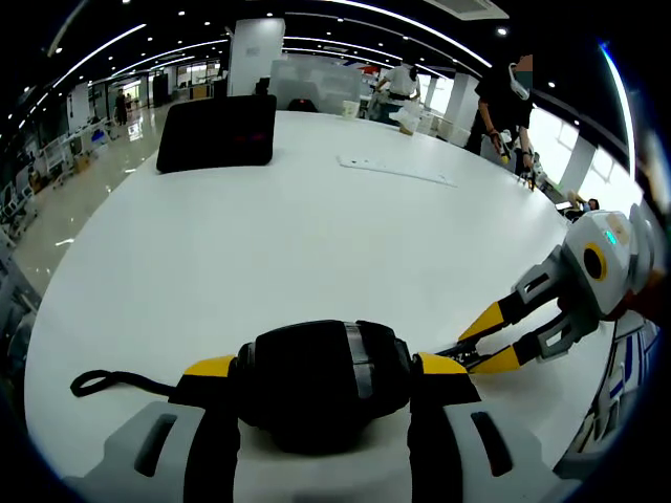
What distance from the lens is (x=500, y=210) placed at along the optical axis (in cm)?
45.5

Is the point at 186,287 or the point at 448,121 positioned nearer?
the point at 186,287

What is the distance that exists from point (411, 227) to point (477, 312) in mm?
148

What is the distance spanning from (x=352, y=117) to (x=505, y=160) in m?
1.092

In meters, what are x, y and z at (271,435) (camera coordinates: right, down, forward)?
(-0.039, 0.119, 0.107)

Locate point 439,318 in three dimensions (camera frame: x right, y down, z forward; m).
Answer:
(0.110, 0.063, 0.197)

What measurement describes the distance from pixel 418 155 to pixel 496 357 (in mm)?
626

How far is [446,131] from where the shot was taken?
4747 mm

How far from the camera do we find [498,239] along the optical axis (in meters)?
0.337

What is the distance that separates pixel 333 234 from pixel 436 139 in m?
1.059

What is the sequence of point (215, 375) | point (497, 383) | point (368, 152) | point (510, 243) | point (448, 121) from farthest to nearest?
point (448, 121), point (368, 152), point (510, 243), point (497, 383), point (215, 375)

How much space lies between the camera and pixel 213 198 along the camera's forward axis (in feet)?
0.911

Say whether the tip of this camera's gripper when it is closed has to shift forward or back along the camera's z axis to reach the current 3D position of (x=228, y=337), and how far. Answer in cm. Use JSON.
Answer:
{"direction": "forward", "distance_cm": 3.8}

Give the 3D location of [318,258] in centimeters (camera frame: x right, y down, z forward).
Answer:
(-1.3, 0.3, 22.9)

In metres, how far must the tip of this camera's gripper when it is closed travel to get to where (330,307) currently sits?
0.076

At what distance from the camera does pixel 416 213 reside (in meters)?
0.330

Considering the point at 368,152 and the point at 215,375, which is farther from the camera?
the point at 368,152

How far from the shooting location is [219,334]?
0.154 m

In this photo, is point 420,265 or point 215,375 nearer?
point 215,375

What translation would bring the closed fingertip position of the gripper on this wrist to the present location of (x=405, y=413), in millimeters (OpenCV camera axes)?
(53, 61, 14)

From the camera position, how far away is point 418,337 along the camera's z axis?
0.179m

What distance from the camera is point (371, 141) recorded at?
590 millimetres

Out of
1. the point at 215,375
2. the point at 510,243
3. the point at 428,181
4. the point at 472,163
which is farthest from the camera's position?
the point at 472,163

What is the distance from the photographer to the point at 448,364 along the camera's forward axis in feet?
0.290

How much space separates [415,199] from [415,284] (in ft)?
0.658

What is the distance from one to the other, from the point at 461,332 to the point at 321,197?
0.252 m

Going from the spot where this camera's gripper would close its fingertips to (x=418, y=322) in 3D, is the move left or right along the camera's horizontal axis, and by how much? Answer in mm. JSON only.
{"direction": "right", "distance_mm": 80}
